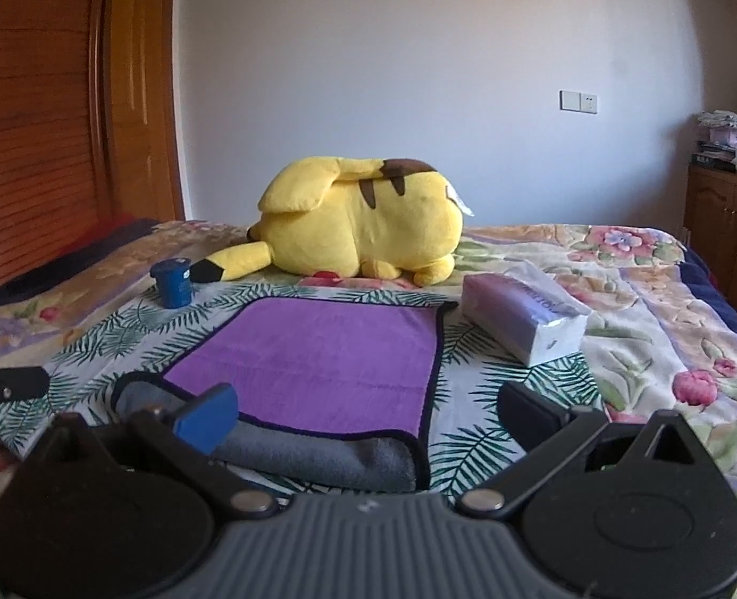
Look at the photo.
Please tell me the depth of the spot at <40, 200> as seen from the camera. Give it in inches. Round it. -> 25 in.
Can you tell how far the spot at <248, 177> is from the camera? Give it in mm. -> Its depth is about 1708 mm.
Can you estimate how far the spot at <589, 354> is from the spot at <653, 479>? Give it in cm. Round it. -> 41 cm
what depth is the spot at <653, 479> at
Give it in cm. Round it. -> 5 cm from the camera.
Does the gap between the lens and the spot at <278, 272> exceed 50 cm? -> Yes.
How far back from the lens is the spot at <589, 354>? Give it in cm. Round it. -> Depth: 41 cm.
